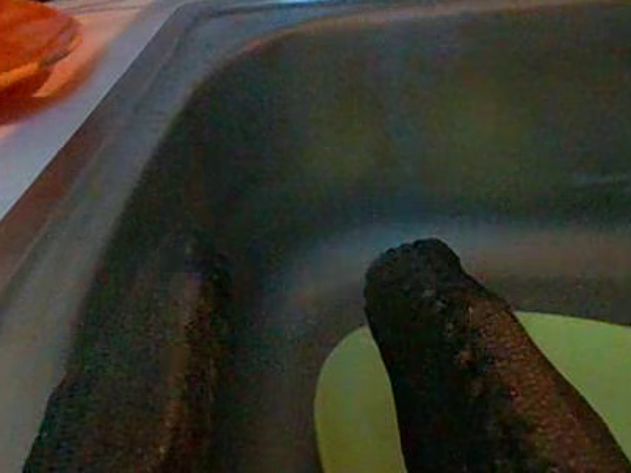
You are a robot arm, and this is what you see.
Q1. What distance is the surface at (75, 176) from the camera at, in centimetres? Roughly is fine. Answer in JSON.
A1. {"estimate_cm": 21}

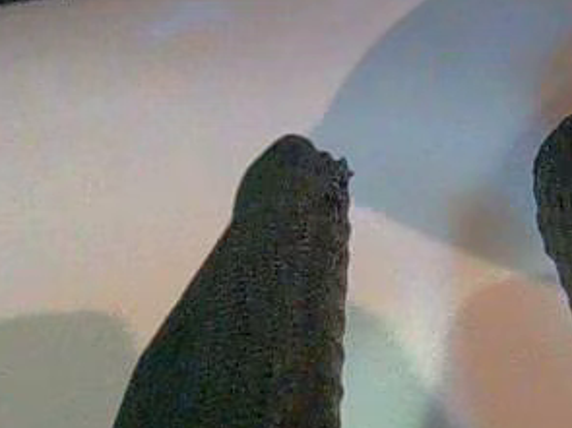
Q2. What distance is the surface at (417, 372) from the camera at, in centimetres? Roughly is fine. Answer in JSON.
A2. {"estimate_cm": 12}

